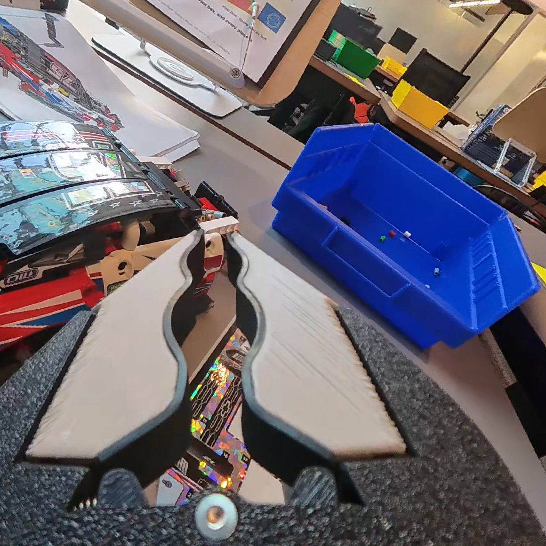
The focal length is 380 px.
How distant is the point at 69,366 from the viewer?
74 millimetres

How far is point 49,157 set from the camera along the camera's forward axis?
0.520 ft

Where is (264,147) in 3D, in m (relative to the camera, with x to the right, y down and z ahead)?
(-0.018, -0.188, 0.572)

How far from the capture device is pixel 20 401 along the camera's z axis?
0.07m

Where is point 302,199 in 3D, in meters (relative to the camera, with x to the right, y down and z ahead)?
(0.023, -0.066, 0.348)

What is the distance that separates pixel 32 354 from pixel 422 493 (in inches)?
5.97

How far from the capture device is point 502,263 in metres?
0.41

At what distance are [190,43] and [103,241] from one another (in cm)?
40.3

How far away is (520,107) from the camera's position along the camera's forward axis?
1.67 meters

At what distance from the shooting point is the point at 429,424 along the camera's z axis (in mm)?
73

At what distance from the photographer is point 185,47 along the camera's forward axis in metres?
0.46

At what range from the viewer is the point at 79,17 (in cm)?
56.8

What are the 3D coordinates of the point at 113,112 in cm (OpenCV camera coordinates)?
(-17.2, -17.0, 38.1)

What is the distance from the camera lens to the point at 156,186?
0.19 m

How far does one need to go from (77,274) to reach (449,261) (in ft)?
1.69
